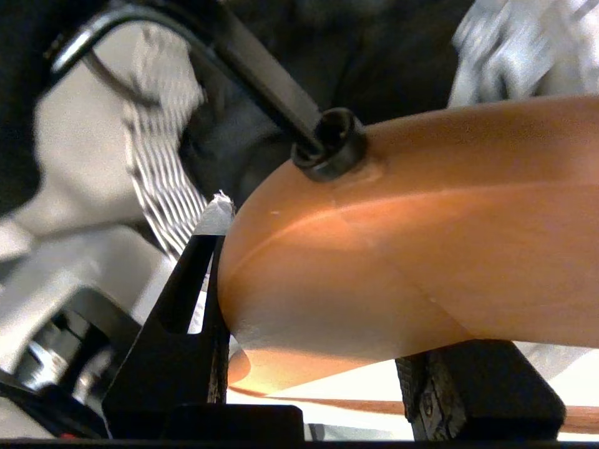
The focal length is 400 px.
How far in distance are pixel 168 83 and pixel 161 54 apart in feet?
0.088

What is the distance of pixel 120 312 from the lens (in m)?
0.467

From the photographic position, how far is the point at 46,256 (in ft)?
1.584

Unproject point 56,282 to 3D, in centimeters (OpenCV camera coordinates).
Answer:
(-30.1, 7.1, 47.7)

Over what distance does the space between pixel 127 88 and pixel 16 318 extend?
36.2cm

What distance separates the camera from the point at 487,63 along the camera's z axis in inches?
12.76

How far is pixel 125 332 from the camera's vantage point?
474 mm

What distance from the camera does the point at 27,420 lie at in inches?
13.00

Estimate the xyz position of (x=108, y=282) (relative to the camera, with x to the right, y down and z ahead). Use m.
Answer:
(-0.225, 0.069, 0.460)

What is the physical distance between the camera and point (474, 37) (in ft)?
1.048

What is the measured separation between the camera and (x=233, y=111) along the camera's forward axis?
0.345m

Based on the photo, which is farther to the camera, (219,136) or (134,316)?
(134,316)

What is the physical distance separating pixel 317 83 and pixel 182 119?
0.146 metres

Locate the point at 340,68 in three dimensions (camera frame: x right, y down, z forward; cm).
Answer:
(3.3, -12.8, 33.4)

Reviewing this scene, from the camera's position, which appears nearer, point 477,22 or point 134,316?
point 477,22

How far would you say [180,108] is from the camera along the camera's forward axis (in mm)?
390

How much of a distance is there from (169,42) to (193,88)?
0.172 feet

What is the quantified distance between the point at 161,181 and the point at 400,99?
230mm

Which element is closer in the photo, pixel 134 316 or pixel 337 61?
pixel 337 61

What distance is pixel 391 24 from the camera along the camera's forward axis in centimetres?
32.8

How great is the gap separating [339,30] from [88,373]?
20.51 inches
